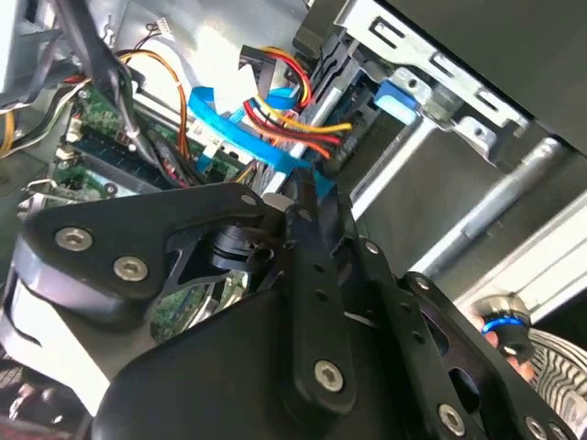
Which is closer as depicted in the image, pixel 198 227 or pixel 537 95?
pixel 198 227

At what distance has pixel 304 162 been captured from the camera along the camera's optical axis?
166 millimetres

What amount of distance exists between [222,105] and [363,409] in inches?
5.18

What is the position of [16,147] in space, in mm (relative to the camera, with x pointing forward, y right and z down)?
(298, -228, -59)

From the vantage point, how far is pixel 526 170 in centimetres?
14.6

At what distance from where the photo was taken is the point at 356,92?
0.515ft

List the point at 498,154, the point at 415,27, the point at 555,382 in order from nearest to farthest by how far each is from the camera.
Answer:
the point at 415,27, the point at 498,154, the point at 555,382

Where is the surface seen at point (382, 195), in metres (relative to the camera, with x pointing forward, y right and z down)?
(0.299, 0.074, -0.019)

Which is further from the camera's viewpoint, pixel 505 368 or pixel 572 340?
pixel 572 340

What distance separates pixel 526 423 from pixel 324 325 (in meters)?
0.049

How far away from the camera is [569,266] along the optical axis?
0.389m

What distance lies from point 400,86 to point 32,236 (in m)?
0.128

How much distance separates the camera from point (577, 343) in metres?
0.665

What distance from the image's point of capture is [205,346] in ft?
0.215

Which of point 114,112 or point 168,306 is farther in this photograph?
point 168,306

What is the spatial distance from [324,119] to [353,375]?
0.386ft

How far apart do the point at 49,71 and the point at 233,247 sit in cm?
21.0

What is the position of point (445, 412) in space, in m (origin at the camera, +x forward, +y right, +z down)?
(0.066, 0.028, 0.036)

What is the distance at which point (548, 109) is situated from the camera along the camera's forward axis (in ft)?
0.416

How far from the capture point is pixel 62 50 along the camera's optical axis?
233 millimetres

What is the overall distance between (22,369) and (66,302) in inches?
13.24

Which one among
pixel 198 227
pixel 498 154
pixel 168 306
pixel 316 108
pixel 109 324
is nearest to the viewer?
pixel 109 324

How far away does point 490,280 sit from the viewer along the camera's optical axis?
40.5cm
